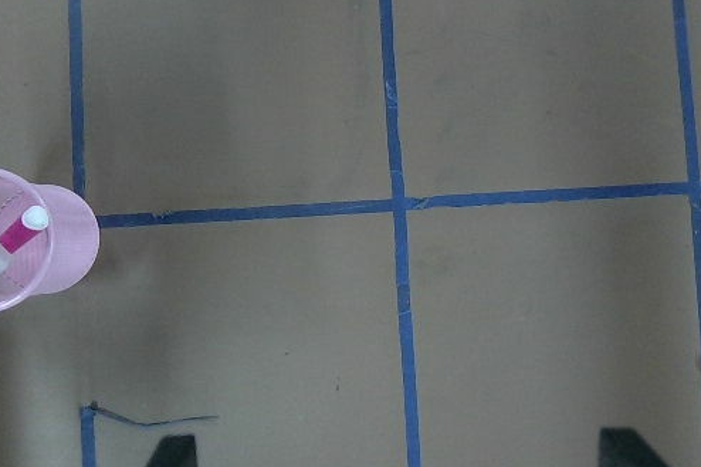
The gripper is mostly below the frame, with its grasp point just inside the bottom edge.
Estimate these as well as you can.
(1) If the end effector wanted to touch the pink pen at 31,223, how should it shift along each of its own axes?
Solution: left 0.200 m, up 0.023 m, forward 0.238 m
